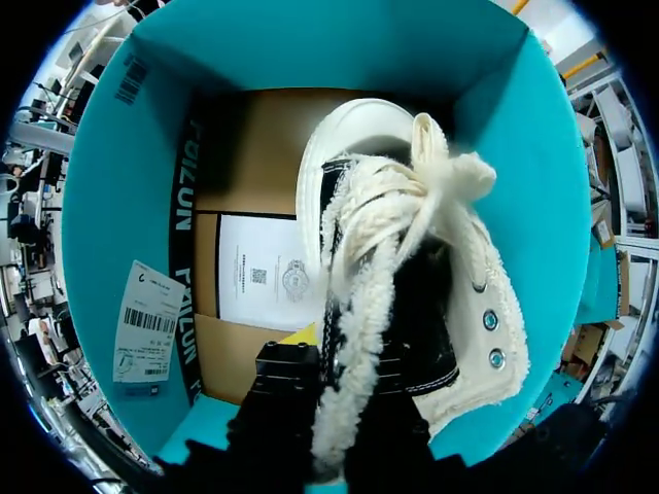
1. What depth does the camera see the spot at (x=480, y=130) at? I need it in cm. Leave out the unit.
12.3
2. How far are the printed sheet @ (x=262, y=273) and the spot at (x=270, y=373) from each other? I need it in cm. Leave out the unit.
14.0
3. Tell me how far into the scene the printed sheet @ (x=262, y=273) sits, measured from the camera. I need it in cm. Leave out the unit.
20.2
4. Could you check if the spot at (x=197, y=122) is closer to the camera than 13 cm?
no
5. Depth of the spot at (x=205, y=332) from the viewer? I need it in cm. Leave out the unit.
20.8
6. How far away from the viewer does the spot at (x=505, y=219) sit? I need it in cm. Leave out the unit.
10.2
